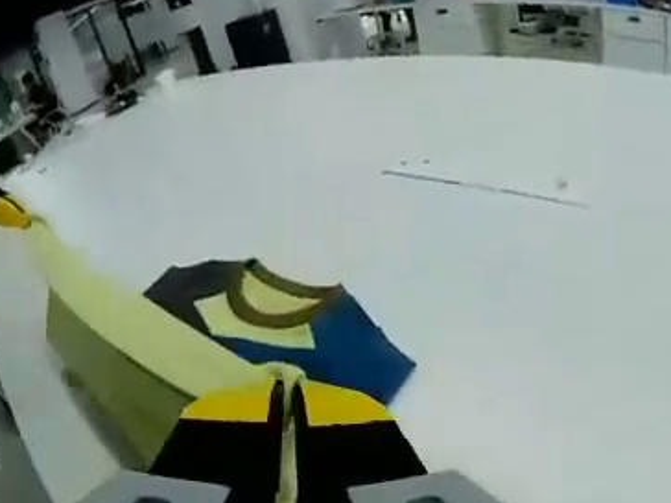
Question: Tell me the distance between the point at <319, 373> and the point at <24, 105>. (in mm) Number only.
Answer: 6360

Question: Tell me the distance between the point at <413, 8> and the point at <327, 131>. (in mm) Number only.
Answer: 1869

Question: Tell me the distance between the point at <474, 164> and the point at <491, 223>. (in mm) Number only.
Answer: 133

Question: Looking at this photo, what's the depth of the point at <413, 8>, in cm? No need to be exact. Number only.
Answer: 201

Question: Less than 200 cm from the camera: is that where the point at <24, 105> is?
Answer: no

